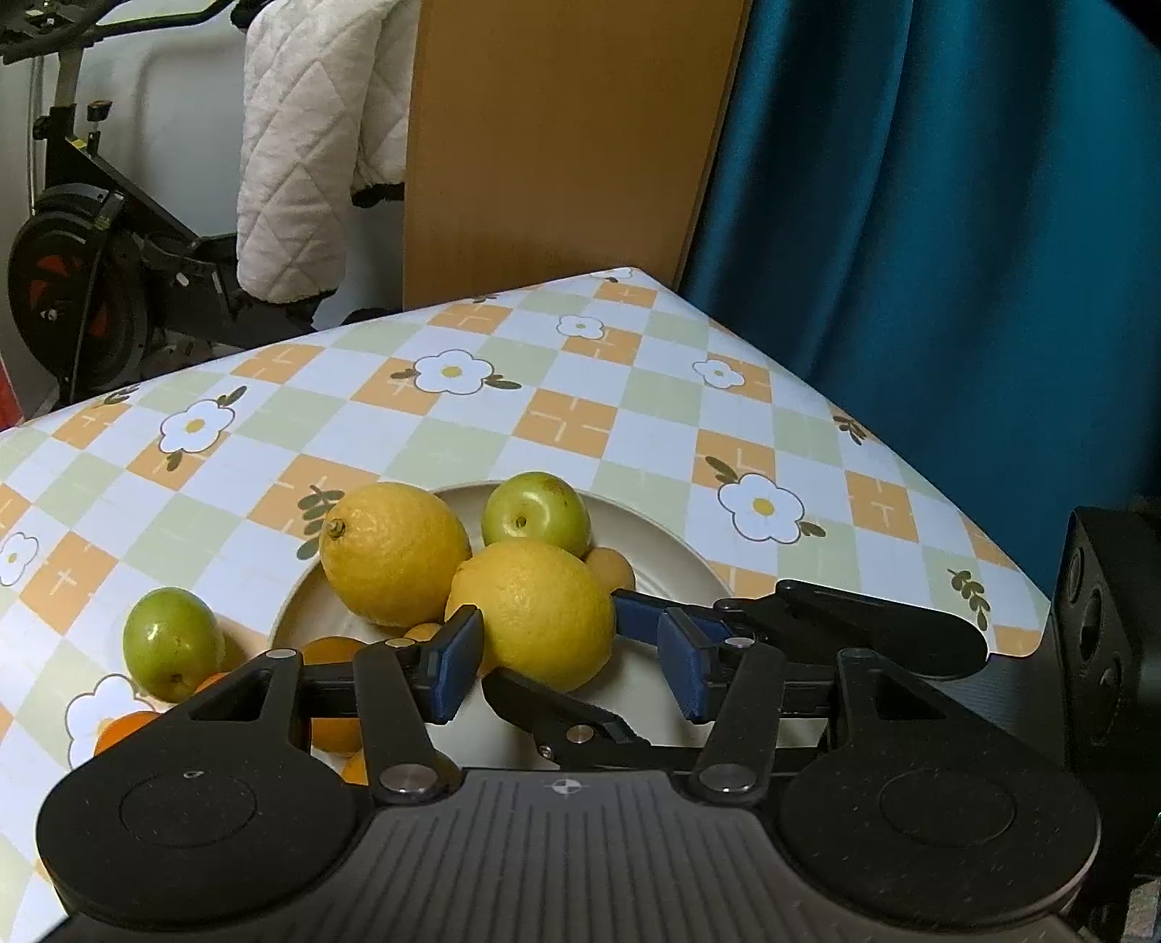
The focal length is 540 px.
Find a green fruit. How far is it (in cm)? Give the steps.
Position in the image: (538, 512)
Endpoints: (486, 504), (590, 519)
Size in the image = √((590 - 486)² + (519 - 504)²) = 105 px
Real size ≈ 4.4 cm
Depth = focal length × real size / size in the image = 540 × 4.4 / 105 = 22.6 cm
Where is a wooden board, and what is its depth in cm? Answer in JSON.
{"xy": [559, 131], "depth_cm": 45.1}
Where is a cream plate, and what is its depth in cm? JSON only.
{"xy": [675, 559], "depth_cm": 24.3}
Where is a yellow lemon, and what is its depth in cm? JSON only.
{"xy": [538, 617], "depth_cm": 16.6}
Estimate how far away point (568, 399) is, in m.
0.357
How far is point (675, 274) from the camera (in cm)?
58.0
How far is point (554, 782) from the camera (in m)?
0.061
